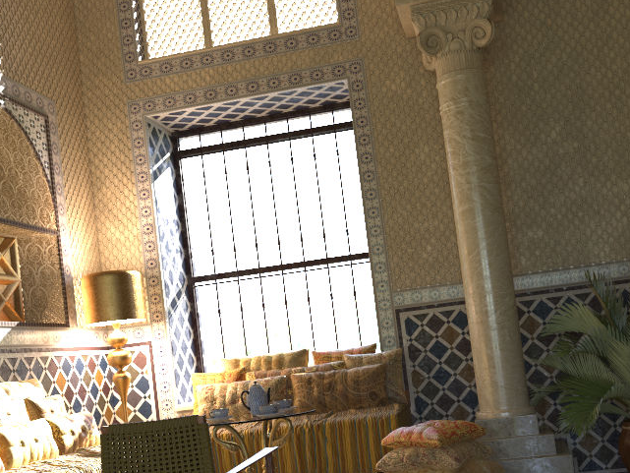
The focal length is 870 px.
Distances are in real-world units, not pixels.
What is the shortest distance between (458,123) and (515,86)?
51.3 inches

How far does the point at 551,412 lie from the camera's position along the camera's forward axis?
10.4m

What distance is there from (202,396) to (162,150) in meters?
3.74

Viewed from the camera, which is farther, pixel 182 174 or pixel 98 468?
pixel 182 174

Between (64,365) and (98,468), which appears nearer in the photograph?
(98,468)

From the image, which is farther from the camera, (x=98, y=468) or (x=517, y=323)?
(x=517, y=323)

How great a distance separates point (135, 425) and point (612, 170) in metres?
7.63

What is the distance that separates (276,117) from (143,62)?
1959mm

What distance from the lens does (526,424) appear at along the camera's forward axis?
31.1ft

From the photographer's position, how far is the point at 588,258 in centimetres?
1049

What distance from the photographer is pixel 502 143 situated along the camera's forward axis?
1089 cm

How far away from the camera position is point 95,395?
1113cm

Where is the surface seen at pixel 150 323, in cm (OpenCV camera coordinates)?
(-219, 116, 1163)

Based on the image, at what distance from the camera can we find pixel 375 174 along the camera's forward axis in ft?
36.7

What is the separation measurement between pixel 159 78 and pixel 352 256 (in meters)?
3.55

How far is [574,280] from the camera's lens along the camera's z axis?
34.5ft

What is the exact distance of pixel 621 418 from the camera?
10.2 meters

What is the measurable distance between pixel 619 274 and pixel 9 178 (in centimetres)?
721

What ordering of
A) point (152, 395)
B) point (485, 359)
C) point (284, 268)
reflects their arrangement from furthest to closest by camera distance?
point (284, 268) > point (152, 395) > point (485, 359)

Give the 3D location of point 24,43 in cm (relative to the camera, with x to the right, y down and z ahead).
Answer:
(-352, -232, 1083)

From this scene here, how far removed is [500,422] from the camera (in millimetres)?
9552

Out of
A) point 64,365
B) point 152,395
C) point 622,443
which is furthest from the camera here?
point 152,395

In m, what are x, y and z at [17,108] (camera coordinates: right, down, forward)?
(-3.49, -1.49, 10.43)
